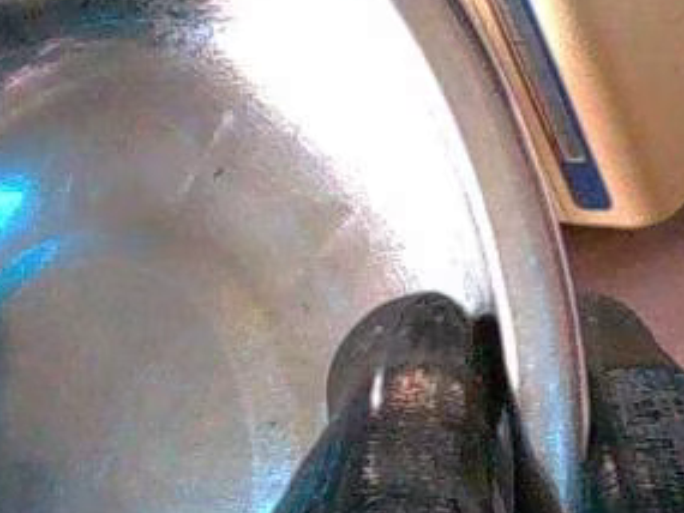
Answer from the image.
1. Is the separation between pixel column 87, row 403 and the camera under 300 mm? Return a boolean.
true
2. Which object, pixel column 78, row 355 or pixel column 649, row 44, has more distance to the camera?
pixel column 649, row 44
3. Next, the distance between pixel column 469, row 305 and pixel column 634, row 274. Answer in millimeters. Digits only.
269
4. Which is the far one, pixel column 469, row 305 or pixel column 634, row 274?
pixel column 634, row 274
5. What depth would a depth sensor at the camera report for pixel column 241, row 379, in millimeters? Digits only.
131
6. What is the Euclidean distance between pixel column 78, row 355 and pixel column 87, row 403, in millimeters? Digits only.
8
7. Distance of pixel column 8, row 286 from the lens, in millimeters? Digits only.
163
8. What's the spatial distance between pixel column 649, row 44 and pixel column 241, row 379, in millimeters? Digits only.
222
